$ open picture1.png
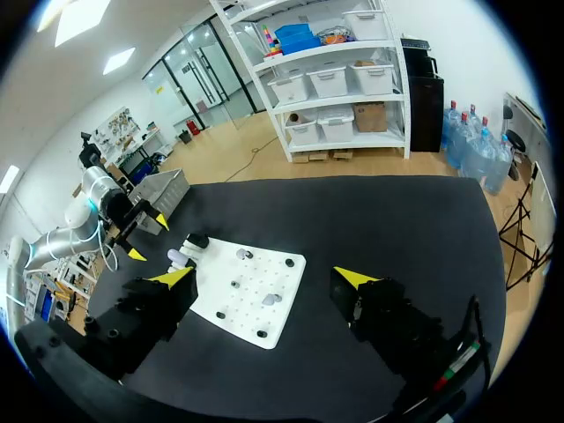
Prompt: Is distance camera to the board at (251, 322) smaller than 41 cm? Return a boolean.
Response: true

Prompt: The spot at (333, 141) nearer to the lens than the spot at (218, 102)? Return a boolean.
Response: true

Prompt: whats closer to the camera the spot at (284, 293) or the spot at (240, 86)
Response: the spot at (284, 293)

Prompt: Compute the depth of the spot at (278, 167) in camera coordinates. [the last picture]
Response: 189 cm

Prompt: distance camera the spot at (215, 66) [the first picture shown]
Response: 279 cm

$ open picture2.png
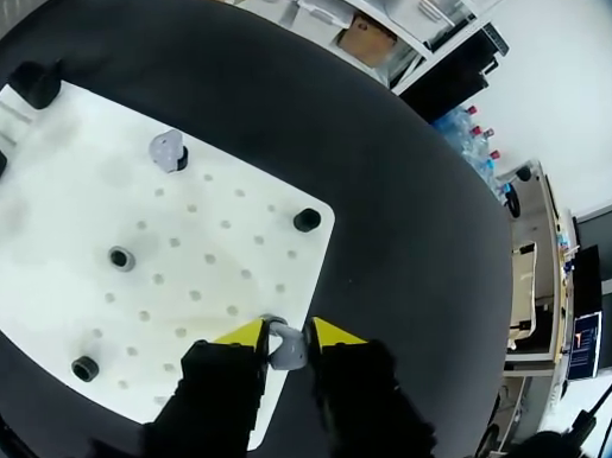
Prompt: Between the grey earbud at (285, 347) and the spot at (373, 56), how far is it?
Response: 169 cm

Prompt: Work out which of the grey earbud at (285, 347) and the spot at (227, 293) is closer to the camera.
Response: the grey earbud at (285, 347)

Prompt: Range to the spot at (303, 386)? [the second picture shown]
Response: 13 cm

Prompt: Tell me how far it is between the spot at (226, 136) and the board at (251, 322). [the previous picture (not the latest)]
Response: 339 cm

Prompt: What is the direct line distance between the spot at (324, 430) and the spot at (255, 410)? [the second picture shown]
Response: 10 cm

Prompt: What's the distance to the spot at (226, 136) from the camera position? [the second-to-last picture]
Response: 320 cm

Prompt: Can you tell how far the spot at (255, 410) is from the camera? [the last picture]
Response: 6 cm

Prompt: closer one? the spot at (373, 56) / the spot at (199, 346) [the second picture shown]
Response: the spot at (199, 346)

